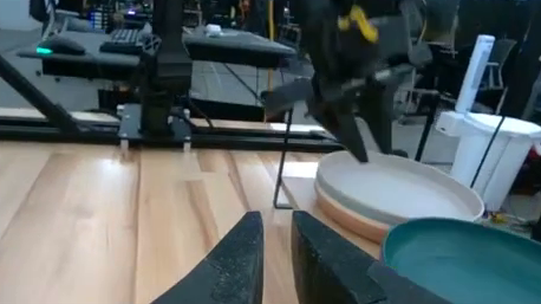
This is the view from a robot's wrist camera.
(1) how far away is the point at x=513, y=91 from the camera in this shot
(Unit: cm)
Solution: 399.5 cm
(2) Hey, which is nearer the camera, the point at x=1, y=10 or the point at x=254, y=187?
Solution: the point at x=254, y=187
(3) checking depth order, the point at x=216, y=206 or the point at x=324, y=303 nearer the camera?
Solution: the point at x=324, y=303
